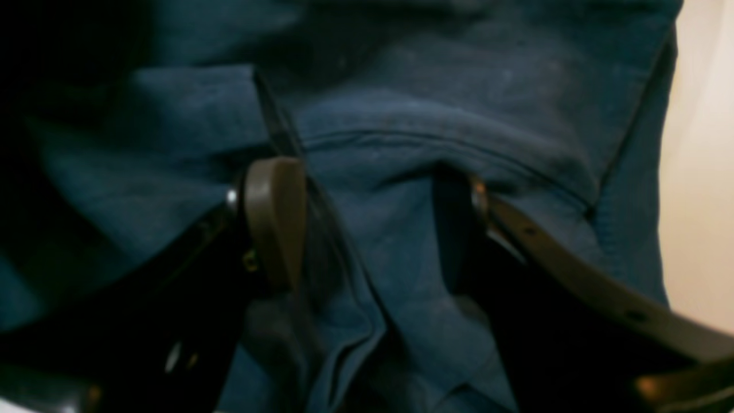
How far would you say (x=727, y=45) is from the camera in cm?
14.8

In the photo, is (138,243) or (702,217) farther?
(702,217)

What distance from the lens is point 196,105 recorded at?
0.100 meters

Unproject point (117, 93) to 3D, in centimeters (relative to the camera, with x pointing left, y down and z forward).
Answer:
(8.1, -3.7, 10.1)

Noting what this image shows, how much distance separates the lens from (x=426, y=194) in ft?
0.360

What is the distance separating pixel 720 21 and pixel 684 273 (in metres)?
0.122

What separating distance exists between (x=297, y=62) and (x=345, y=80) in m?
0.017

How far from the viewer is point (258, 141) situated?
101 mm

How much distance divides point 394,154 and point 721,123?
0.559 feet

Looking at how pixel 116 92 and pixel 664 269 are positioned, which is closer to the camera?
pixel 116 92

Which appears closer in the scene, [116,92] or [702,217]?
[116,92]

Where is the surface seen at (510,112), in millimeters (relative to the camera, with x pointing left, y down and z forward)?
(-51, -34, 112)

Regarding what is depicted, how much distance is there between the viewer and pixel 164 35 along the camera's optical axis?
102 mm

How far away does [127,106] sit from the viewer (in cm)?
10.1

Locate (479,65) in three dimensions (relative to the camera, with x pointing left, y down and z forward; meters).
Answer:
(-0.040, -0.051, 0.113)

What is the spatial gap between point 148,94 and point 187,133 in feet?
0.058

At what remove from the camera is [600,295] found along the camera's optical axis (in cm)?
5.6

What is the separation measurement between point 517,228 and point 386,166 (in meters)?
0.046

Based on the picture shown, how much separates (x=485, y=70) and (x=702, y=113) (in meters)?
0.122

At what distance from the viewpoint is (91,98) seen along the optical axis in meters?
0.101

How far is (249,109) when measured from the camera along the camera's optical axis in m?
0.100
